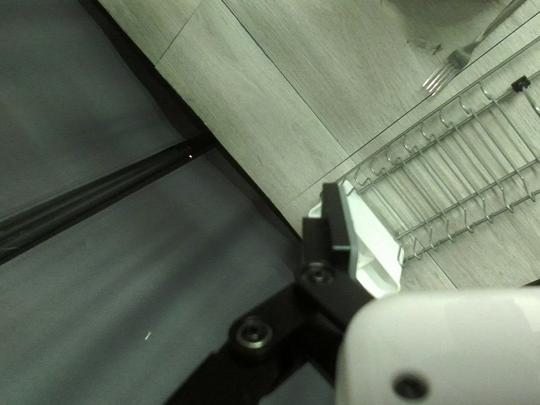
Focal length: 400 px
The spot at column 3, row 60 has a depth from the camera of 555 mm.
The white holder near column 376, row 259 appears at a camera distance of 521 mm.
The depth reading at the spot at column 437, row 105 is 509 mm.
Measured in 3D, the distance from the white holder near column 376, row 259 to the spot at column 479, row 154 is 191 mm.
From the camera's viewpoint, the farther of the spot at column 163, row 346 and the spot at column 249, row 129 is the spot at column 249, row 129.
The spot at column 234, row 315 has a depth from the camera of 563 mm.
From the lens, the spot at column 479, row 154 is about 511 mm away.
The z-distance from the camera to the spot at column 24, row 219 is 473 mm.
